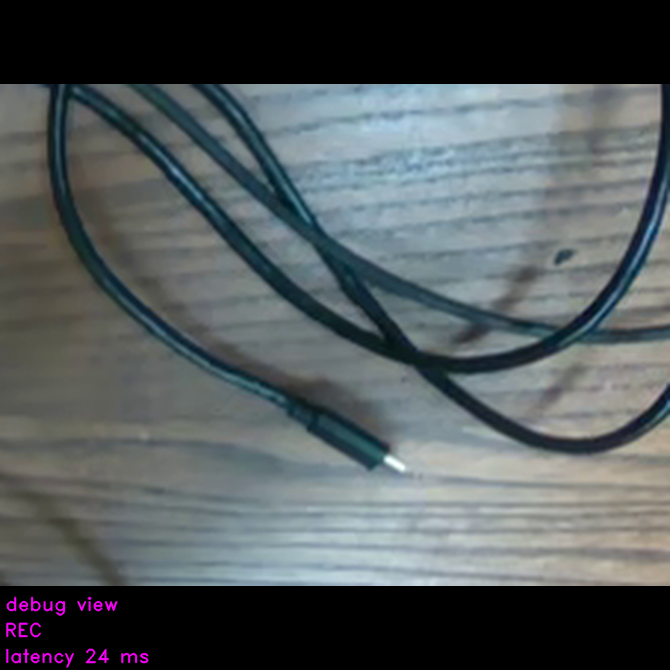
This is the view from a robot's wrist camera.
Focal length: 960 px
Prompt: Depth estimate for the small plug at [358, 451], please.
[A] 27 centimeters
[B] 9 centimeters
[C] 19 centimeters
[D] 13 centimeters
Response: A

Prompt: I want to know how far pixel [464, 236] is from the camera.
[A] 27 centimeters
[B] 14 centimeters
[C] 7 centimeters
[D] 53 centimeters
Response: A

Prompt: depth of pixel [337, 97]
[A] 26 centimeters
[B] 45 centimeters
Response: A

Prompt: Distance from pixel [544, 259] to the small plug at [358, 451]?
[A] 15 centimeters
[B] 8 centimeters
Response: B

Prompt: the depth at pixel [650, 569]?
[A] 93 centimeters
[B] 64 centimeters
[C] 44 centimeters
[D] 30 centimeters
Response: D

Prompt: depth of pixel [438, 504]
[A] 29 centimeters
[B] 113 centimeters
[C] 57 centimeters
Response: A

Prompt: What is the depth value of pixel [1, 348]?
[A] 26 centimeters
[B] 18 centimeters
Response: A

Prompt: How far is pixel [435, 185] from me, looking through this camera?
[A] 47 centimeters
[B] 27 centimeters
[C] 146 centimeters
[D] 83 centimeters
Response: B

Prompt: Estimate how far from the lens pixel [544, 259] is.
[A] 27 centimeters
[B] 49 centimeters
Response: A

